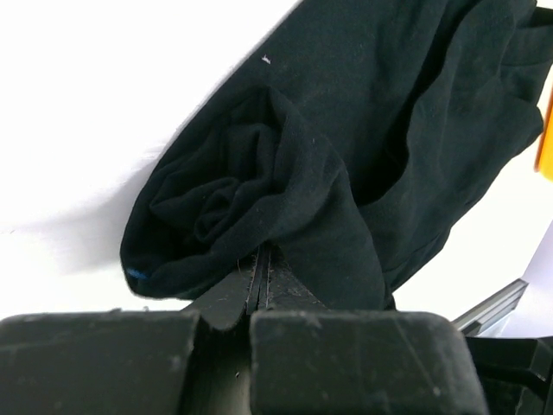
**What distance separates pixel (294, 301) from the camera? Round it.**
In this image, the depth of pixel (294, 301) is roughly 8 centimeters.

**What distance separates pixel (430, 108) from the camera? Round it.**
In this image, the depth of pixel (430, 108) is roughly 20 centimeters.

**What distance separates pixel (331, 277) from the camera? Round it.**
In this image, the depth of pixel (331, 277) is roughly 17 centimeters.

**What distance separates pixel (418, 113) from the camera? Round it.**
In this image, the depth of pixel (418, 113) is roughly 20 centimeters.

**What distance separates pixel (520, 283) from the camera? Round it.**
In this image, the depth of pixel (520, 283) is roughly 66 centimeters.

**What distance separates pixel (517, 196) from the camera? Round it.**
In this image, the depth of pixel (517, 196) is roughly 42 centimeters.

